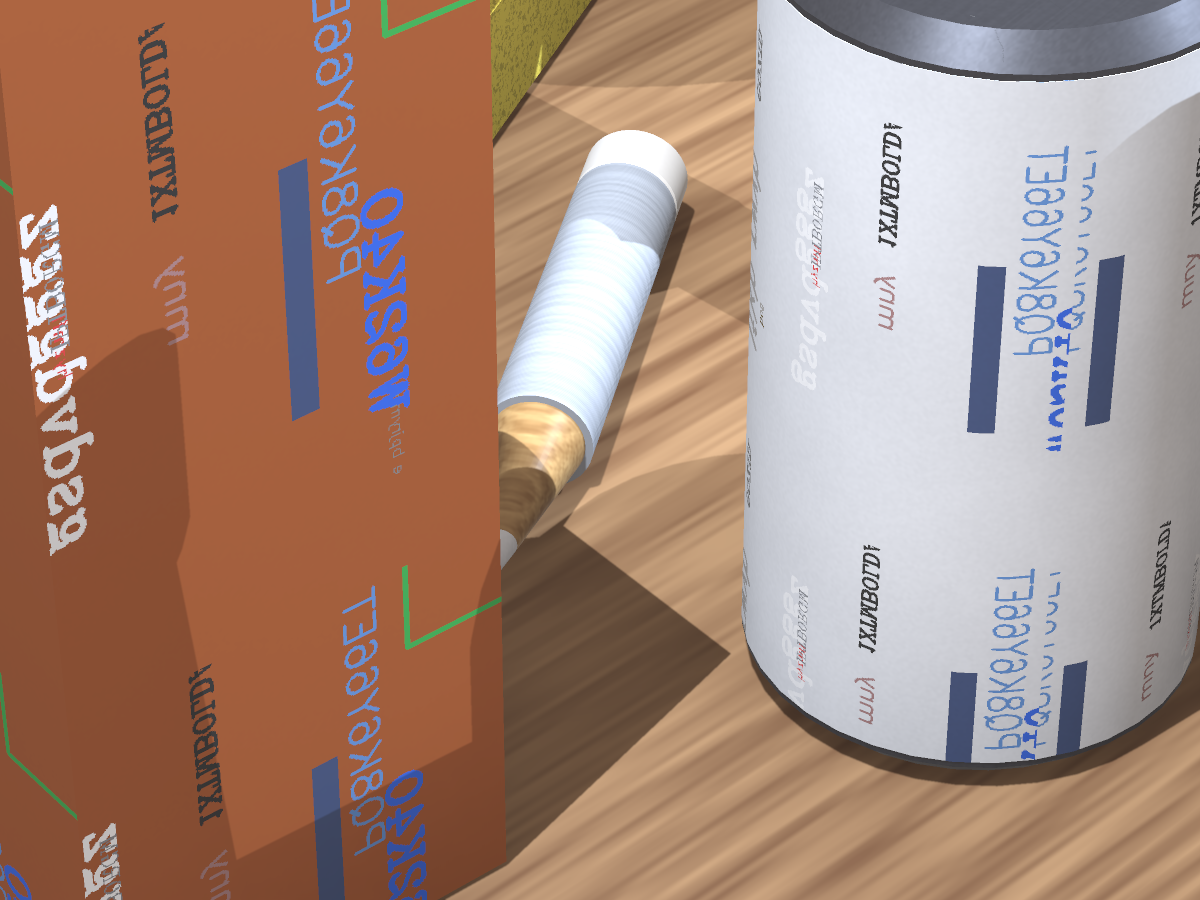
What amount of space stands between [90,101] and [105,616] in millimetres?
71

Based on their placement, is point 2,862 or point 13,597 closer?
point 13,597

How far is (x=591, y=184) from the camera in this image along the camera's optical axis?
0.681 metres

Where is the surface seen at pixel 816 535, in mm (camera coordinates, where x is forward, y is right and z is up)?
(575, 30, -12)

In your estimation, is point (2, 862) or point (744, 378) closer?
point (2, 862)

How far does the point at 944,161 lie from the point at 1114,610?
0.263 ft

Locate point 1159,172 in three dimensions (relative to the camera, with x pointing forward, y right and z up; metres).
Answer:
(0.532, 0.071, 0.035)

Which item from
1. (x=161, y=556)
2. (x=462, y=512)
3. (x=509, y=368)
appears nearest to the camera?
(x=161, y=556)

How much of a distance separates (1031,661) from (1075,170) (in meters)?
0.080

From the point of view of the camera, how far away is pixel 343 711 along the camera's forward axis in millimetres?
538

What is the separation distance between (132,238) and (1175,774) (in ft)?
0.628

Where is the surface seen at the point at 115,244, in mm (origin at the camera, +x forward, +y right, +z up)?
(473, -54, 23)

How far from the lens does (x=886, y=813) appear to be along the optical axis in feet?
1.921

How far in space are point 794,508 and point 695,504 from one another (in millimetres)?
65

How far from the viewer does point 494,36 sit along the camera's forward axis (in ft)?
2.318

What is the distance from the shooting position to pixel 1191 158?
0.535m

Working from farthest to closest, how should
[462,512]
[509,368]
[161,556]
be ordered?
[509,368] → [462,512] → [161,556]

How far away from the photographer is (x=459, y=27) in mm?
492

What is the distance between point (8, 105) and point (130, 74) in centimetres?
1.6

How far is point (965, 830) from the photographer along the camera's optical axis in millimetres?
583

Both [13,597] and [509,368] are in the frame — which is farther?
[509,368]

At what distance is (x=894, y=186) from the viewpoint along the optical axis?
0.533 meters

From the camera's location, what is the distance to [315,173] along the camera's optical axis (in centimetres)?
48.8
